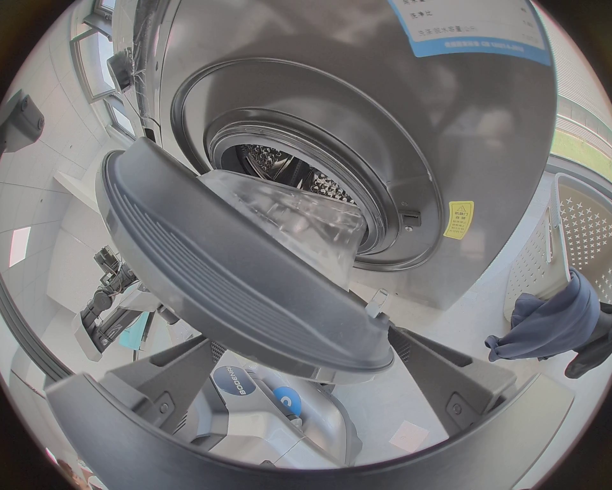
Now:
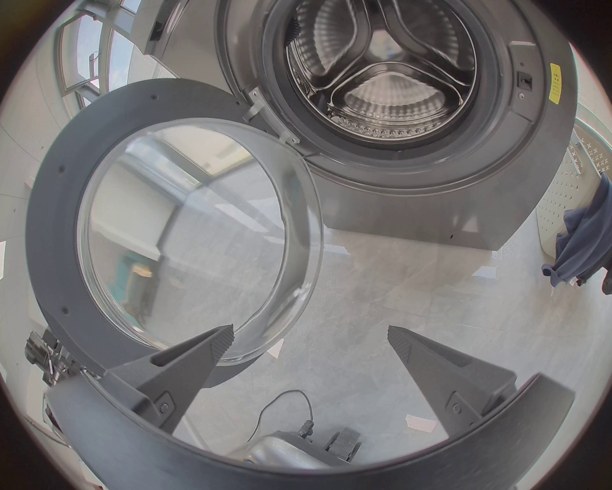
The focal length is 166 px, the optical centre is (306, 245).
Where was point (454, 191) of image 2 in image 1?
[377, 271]
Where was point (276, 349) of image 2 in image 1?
hidden
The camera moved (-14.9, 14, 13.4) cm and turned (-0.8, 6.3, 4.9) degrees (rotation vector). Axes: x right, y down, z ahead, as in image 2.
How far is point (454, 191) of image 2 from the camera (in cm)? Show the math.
Match in image 1: (377, 271)
Lens distortion: too large to triangulate
Estimated depth ≈ 23.6 cm
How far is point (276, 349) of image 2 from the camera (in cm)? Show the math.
Match in image 1: hidden, so can't triangulate
Estimated depth ≈ 57.2 cm
